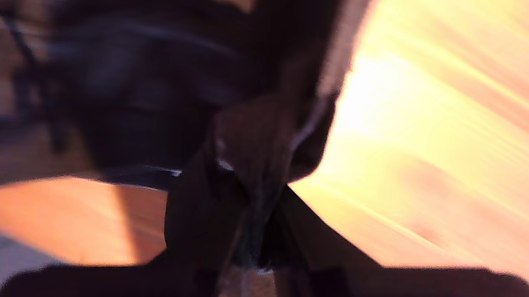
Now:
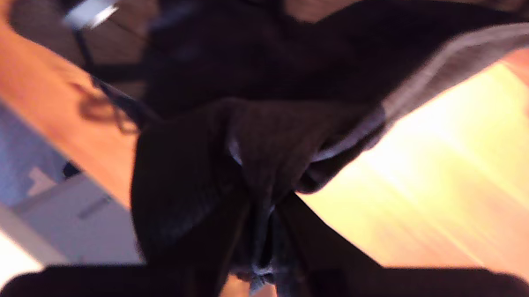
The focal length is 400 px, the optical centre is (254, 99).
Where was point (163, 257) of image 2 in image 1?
on the gripper
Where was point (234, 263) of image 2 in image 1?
on the gripper
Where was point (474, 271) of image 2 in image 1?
on the gripper
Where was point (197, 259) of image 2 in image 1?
on the gripper
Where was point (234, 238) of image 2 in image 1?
on the gripper
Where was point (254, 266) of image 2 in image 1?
on the gripper
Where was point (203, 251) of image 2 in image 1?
on the gripper
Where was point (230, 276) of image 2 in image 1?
on the gripper
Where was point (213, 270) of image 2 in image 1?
on the gripper
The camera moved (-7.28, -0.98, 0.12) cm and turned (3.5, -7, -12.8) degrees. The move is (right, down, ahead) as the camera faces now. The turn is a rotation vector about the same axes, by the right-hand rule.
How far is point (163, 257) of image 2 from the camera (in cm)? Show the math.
Same point in image 1: it moves with the camera, so can't triangulate
Depth ≈ 8.1 cm
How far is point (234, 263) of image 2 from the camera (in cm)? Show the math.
Same point in image 1: it moves with the camera, so can't triangulate
Depth ≈ 8.9 cm
